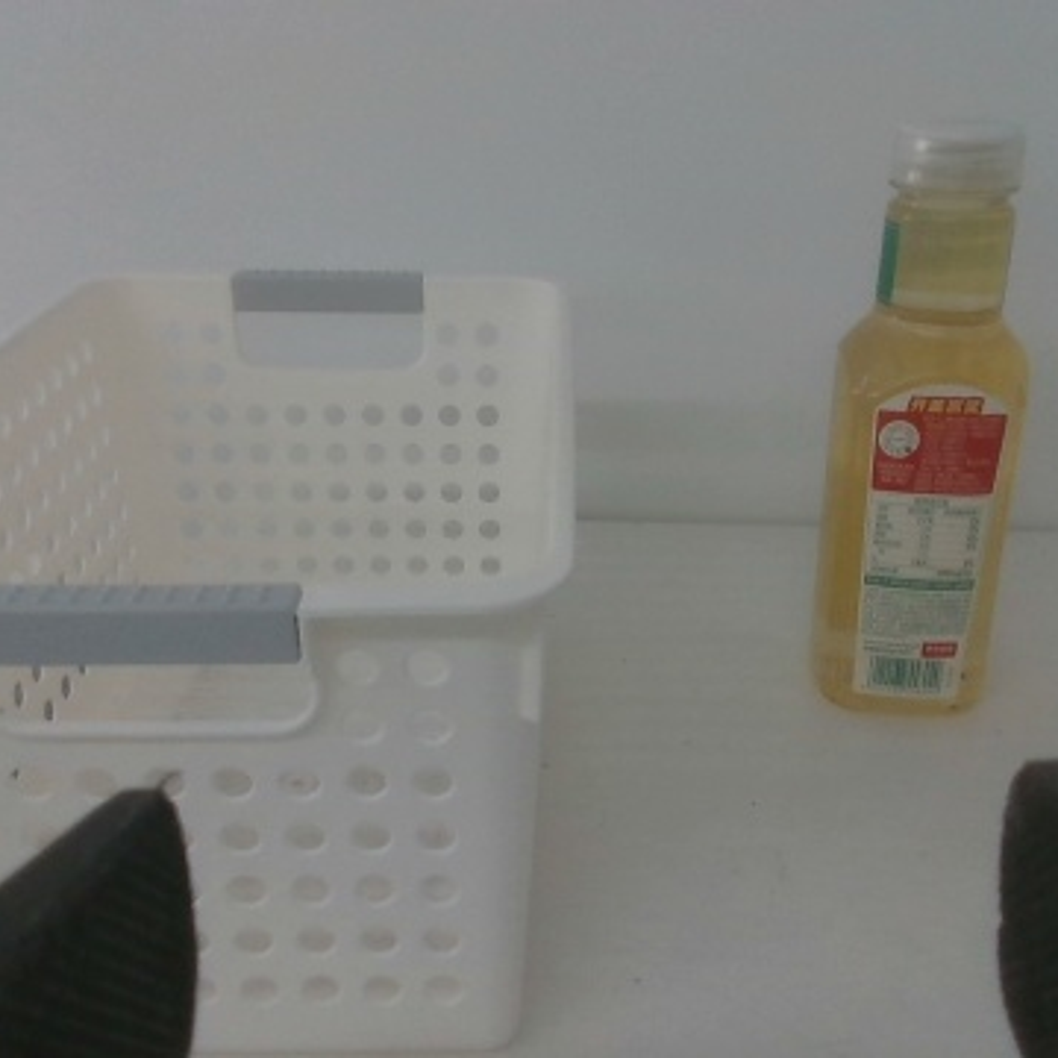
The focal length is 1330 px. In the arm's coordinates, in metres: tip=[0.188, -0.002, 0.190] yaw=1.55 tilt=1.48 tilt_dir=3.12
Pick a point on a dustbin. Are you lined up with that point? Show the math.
Dustbin: pixel (395, 736)
Going straight down, the gripper lands: below the image
Offset right in the image ≈ -0.034 m
Offset up in the image ≈ 0.140 m
Image right, in the arm's axes = (cos(yaw), sin(yaw)) = (cos(1.55), sin(1.55)) = (0.021, 1.000)
Image up, in the arm's axes = (-sin(yaw), cos(yaw)) = (-1.000, 0.021)
Move = offset right × image right + offset up × image up = -0.034 × (0.021, 1.000) + 0.140 × (-1.000, 0.021) = (-0.141, -0.031) m
Target = tip + move = (0.188, -0.002) + (-0.141, -0.031) = (0.047, -0.033) m
Distance to move = √((-0.141)² + (-0.031)²) = 0.144 m
Lined up (within 0.02 m)? 0.144 ≥ 0.02, so no
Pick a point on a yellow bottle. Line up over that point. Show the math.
Yellow bottle: pixel (927, 442)
Going straight down, the gripper lands: below the image
Offset right in the image ≈ 0.123 m
Offset up in the image ≈ 0.314 m
Image right, in the arm's axes = (cos(yaw), sin(yaw)) = (cos(1.55), sin(1.55)) = (0.021, 1.000)
Image up, in the arm's axes = (-sin(yaw), cos(yaw)) = (-1.000, 0.021)
Move = offset right × image right + offset up × image up = 0.123 × (0.021, 1.000) + 0.314 × (-1.000, 0.021) = (-0.311, 0.130) m
Target = tip + move = (0.188, -0.002) + (-0.311, 0.130) = (-0.123, 0.128) m
Distance to move = √((-0.311)² + 0.130²) = 0.337 m
Already lined up (within 0.02 m)? 0.337 ≥ 0.02, so no
